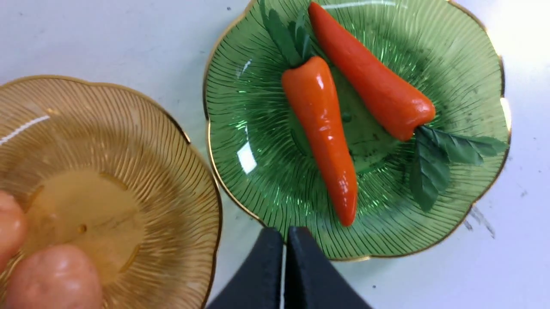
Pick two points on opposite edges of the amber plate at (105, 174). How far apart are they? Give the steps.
Physical size ~ 17.5 cm
Edge pixels: (9, 192), (218, 192)
Size in the image = 218 - 9 = 209 px
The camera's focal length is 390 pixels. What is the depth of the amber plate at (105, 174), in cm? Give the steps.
Depth = focal length * physical size / size in the image = 390 * 17.5 / 209 = 32.7 cm
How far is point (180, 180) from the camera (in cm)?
32.8
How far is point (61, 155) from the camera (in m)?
0.324
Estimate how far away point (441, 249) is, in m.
0.354
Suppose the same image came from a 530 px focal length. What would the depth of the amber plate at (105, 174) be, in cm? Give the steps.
Depth = focal length * physical size / size in the image = 530 * 17.5 / 209 = 44.4 cm
